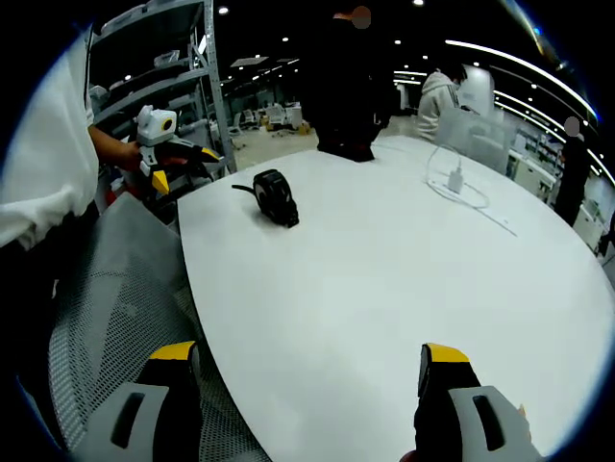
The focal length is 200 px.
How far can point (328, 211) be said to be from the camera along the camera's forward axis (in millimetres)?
372

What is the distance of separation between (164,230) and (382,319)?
0.41 m

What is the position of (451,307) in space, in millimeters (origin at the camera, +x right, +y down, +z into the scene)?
(179, 80, 205)

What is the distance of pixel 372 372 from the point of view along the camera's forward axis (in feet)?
0.54

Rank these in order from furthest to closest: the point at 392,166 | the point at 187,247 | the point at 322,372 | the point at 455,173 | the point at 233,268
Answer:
the point at 392,166 → the point at 455,173 → the point at 187,247 → the point at 233,268 → the point at 322,372

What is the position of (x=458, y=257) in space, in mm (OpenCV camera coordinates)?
(239, 20, 265)

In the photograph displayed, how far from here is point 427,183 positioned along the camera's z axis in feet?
1.51

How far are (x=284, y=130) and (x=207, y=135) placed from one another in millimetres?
3667

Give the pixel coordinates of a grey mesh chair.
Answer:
(125,299)

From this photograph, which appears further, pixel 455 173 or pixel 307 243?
pixel 455 173

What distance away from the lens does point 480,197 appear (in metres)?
0.41

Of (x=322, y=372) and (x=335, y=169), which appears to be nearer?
(x=322, y=372)

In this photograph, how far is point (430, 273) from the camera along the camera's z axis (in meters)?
0.25

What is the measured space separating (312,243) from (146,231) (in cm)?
29.2

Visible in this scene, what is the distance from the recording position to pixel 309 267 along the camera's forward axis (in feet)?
0.90

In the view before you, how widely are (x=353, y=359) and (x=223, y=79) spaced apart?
6.08 m

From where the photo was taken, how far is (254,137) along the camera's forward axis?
3927mm

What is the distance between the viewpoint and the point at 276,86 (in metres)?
4.29

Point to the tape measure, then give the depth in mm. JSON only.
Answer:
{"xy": [275, 198], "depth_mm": 328}
